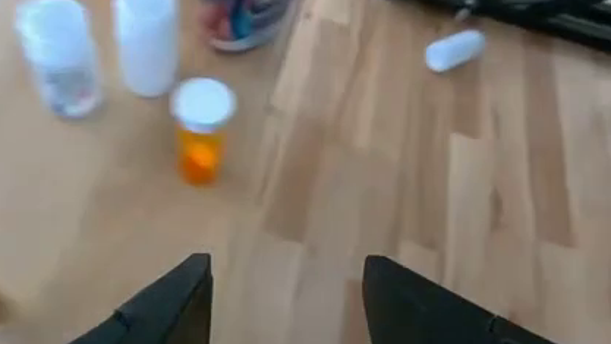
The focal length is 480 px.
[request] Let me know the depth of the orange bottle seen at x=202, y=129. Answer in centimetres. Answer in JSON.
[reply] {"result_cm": 21.4}
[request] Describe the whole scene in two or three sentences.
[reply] Two black gripper fingers reach in from the bottom edge over a wooden surface with a striped plank pattern. At the upper left are an orange bottle with a white cap, two whitish bottles and part of a multicoloured container. A small white cylindrical object lies at the upper right, near a dark object along the top edge.
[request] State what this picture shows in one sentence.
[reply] A gripper with two black fingers is above a wooden surface that has an orange bottle with a white cap, some white bottles and a few other items on it.
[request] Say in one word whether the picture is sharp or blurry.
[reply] Blurry
